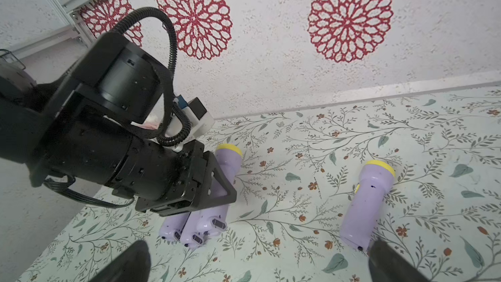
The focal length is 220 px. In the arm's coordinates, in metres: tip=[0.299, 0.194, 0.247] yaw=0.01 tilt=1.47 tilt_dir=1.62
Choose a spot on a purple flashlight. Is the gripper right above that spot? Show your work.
Purple flashlight: at (377, 172)
Where the gripper would land: below the picture
Error right in the picture ≈ 0.108 m
Error up in the picture ≈ 0.194 m
Picture right, in the arm's axes = (cos(yaw), sin(yaw)) = (cos(0.01), sin(0.01)) = (1.000, 0.010)
Picture up, in the arm's axes = (-sin(yaw), cos(yaw)) = (-0.010, 1.000)
Move = error right * picture right + error up * picture up = 0.108 * (1.000, 0.010) + 0.194 * (-0.010, 1.000) = (0.106, 0.195) m
Target = tip + move = (0.299, 0.194) + (0.106, 0.195) = (0.405, 0.389) m
Distance to move = sqrt(0.106^2 + 0.195^2) = 0.222 m
Lined up (within 0.02 m)? 0.222 >= 0.02, so no
